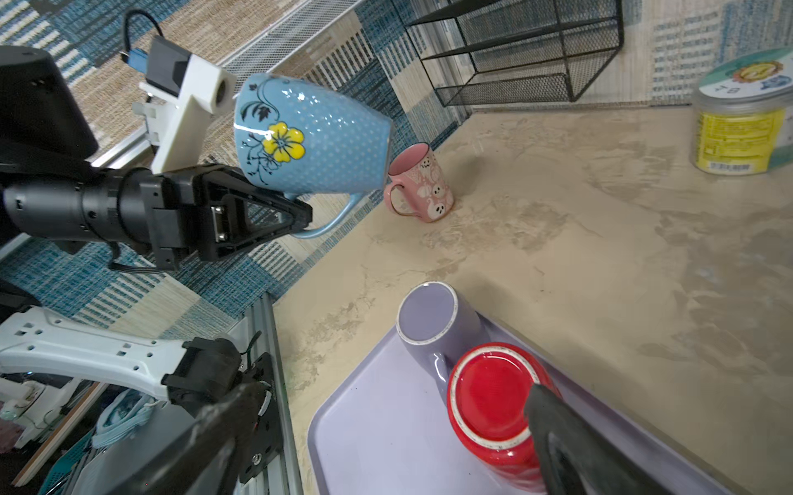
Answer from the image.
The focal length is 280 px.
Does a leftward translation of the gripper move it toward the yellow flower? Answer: Yep
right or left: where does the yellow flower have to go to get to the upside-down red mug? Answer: Right
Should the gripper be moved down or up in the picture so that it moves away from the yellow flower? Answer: Down
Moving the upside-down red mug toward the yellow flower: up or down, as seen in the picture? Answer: Up
